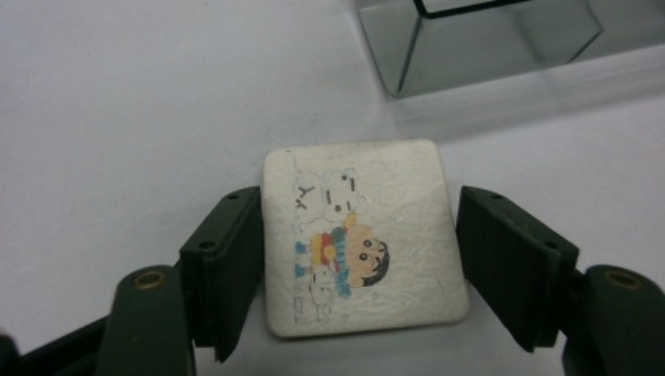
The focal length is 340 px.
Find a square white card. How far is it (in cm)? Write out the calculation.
Location: (363, 263)
Edge pixels: (266, 244), (454, 229)
Apparent size = sqrt((454 - 266)^2 + (244 - 229)^2) = 189 px
Real size ≈ 5.0 cm
Distance from the camera = focal length * real size / apparent size = 340 * 5.0 / 189 = 9.0 cm
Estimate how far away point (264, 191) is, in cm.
9.3
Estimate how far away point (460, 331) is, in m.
0.096
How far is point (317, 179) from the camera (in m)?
0.094
